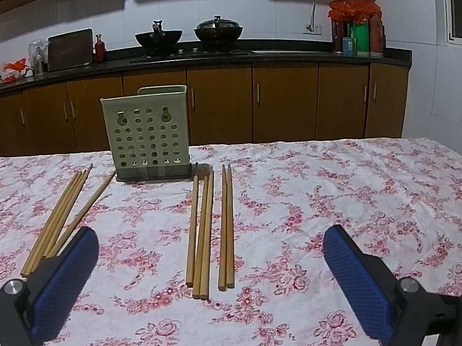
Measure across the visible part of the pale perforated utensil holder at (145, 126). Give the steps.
Physical size ≈ 12.6 cm
Edges: (108, 135), (187, 131)
Size in pixels = √((187 - 108)² + (135 - 131)²) = 79 px
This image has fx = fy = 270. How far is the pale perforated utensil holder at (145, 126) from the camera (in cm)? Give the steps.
Depth = focal length × physical size / size in pixels = 270 × 12.6 / 79 = 43.1 cm
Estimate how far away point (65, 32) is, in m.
1.844
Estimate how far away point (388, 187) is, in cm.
36.9
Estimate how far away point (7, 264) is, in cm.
24.1
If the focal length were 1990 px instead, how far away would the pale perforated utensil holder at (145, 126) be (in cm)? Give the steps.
Depth = focal length × physical size / size in pixels = 1990 × 12.6 / 79 = 317.4 cm
